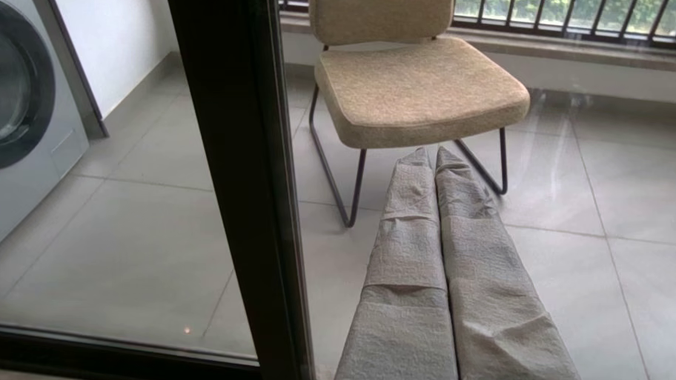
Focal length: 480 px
The distance from the camera to the black door post at pixel (235, 143) is 2.0 feet.
The range from the camera to the point at (588, 55) is 6.5 feet.
Of the point at (517, 1) and the point at (382, 124), the one sitting further away is the point at (517, 1).
The point at (215, 90) is at a depth of 1.9 feet.
